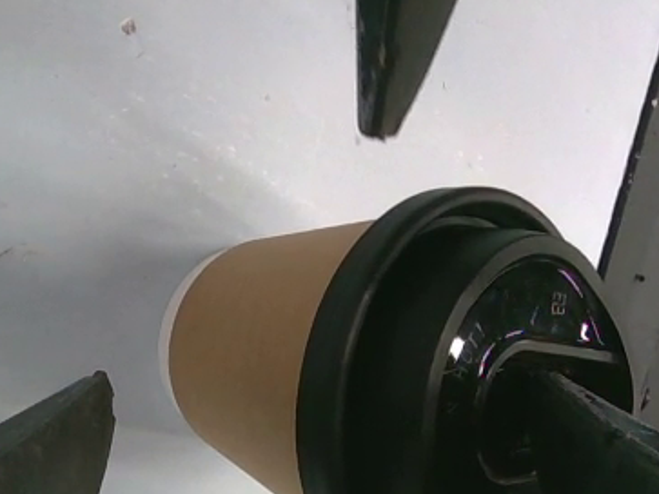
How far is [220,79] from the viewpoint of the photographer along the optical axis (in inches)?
8.62

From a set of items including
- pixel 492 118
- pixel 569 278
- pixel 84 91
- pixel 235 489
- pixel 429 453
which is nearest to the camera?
pixel 429 453

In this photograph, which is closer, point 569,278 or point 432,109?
point 569,278

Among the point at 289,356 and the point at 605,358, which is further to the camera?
the point at 605,358

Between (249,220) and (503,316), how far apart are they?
104 millimetres

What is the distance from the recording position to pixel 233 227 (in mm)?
222

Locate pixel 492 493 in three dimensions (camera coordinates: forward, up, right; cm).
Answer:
(14.3, -5.1, 3.4)

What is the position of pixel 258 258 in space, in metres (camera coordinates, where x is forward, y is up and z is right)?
(0.185, -0.003, -0.018)

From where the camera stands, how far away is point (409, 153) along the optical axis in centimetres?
27.0

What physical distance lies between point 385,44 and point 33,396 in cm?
12.8

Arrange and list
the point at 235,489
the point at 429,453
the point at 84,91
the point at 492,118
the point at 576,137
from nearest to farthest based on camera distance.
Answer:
the point at 429,453 → the point at 84,91 → the point at 235,489 → the point at 492,118 → the point at 576,137

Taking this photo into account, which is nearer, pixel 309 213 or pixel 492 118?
pixel 309 213

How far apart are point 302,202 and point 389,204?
1.56 inches

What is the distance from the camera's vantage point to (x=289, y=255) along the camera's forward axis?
0.571ft

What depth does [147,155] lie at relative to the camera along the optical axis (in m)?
0.20

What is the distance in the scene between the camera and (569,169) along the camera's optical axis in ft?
1.10

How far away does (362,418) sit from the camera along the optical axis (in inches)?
5.21

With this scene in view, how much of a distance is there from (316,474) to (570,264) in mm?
74

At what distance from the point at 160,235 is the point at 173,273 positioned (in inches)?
0.46

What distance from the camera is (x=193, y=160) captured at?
8.41 inches

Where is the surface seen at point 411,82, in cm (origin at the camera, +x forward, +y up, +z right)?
(14.3, 3.2, 1.6)

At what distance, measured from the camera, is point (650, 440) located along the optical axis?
103 mm

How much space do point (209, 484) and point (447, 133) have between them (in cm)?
15.9
